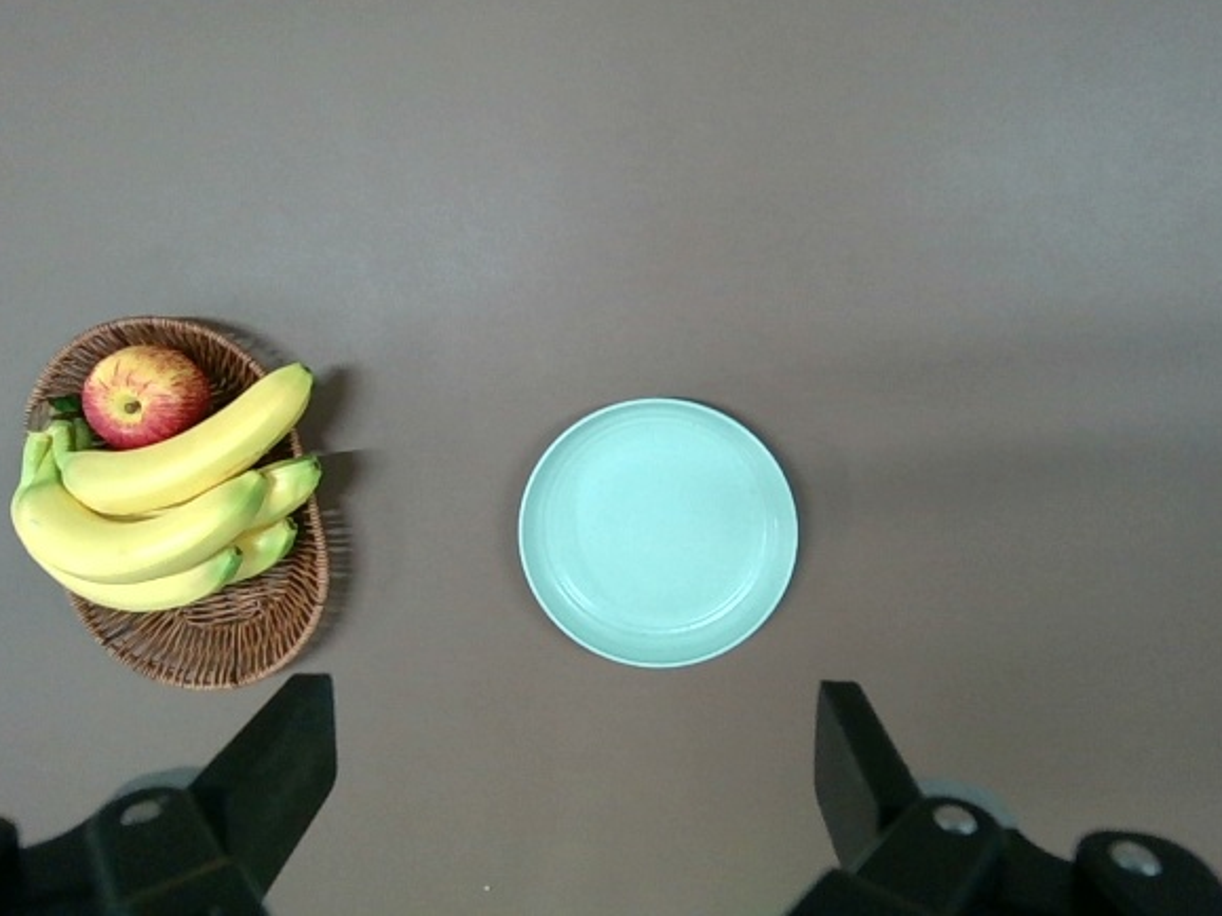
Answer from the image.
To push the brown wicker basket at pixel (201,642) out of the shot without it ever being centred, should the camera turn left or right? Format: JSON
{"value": "right"}
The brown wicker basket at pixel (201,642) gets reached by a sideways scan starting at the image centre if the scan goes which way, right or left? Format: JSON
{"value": "left"}
